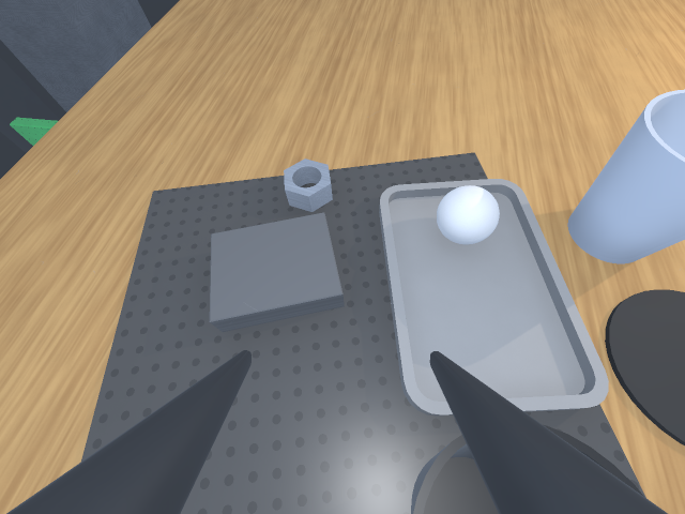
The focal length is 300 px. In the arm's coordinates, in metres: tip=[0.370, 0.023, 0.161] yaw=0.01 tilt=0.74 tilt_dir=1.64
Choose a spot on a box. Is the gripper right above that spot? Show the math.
Box: pixel (272, 273)
Where the gripper would land if it went straight down: (348, 390)
Offset right in the image ≈ -0.051 m
Offset up in the image ≈ 0.072 m
Image right, in the arm's axes = (cos(yaw), sin(yaw)) = (cos(0.01), sin(0.01)) = (1.000, 0.010)
Image up, in the arm's axes = (-sin(yaw), cos(yaw)) = (-0.010, 1.000)
Move = offset right · image right + offset up · image up = -0.051 · (1.000, 0.010) + 0.072 · (-0.010, 1.000) = (-0.052, 0.071) m
Goal = tip + move = (0.370, 0.023) + (-0.052, 0.071) = (0.318, 0.094) m
Distance to move = √((-0.052)² + 0.071²) = 0.088 m
Lined up (within 0.02 m)? 0.088 ≥ 0.02, so no
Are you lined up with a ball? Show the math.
Ball: pixel (468, 214)
Where the gripper would land if it went straight down: (348, 390)
Offset right in the image ≈ 0.082 m
Offset up in the image ≈ 0.104 m
Image right, in the arm's axes = (cos(yaw), sin(yaw)) = (cos(0.01), sin(0.01)) = (1.000, 0.010)
Image up, in the arm's axes = (-sin(yaw), cos(yaw)) = (-0.010, 1.000)
Move = offset right · image right + offset up · image up = 0.082 · (1.000, 0.010) + 0.104 · (-0.010, 1.000) = (0.081, 0.105) m
Goal = tip + move = (0.370, 0.023) + (0.081, 0.105) = (0.451, 0.128) m
Distance to move = √(0.081² + 0.105²) = 0.133 m
Lined up (within 0.02 m)? 0.133 ≥ 0.02, so no
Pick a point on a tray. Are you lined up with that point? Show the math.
Tray: pixel (484, 304)
Where the gripper would land if it went straight down: (348, 390)
Offset right in the image ≈ 0.095 m
Offset up in the image ≈ 0.055 m
Image right, in the arm's axes = (cos(yaw), sin(yaw)) = (cos(0.01), sin(0.01)) = (1.000, 0.010)
Image up, in the arm's axes = (-sin(yaw), cos(yaw)) = (-0.010, 1.000)
Move = offset right · image right + offset up · image up = 0.095 · (1.000, 0.010) + 0.055 · (-0.010, 1.000) = (0.094, 0.056) m
Goal = tip + move = (0.370, 0.023) + (0.094, 0.056) = (0.464, 0.079) m
Distance to move = √(0.094² + 0.056²) = 0.109 m
Lined up (within 0.02 m)? 0.109 ≥ 0.02, so no
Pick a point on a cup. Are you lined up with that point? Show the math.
Cup: pixel (638, 189)
Where the gripper would land if it went straight down: (348, 390)
Offset right in the image ≈ 0.172 m
Offset up in the image ≈ 0.102 m
Image right, in the arm's axes = (cos(yaw), sin(yaw)) = (cos(0.01), sin(0.01)) = (1.000, 0.010)
Image up, in the arm's axes = (-sin(yaw), cos(yaw)) = (-0.010, 1.000)
Move = offset right · image right + offset up · image up = 0.172 · (1.000, 0.010) + 0.102 · (-0.010, 1.000) = (0.171, 0.104) m
Goal = tip + move = (0.370, 0.023) + (0.171, 0.104) = (0.541, 0.127) m
Distance to move = √(0.171² + 0.104²) = 0.200 m
Lined up (within 0.02 m)? 0.200 ≥ 0.02, so no
